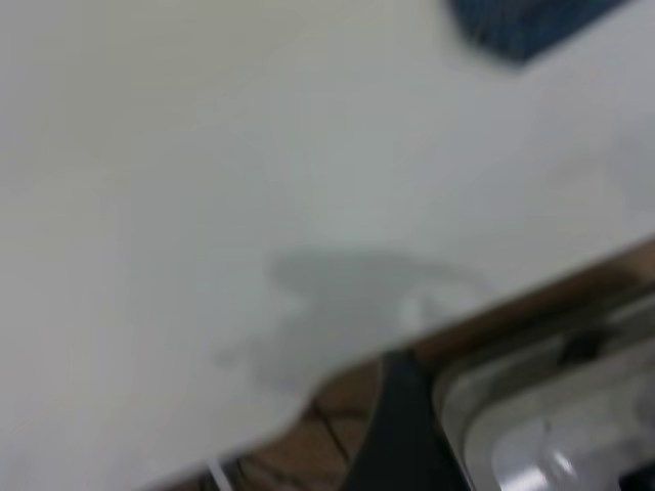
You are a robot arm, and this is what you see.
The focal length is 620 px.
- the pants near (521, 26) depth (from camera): 44 cm.
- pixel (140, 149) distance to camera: 43 cm.
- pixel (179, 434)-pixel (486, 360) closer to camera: Pixel (179, 434).
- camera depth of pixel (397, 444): 9 cm.
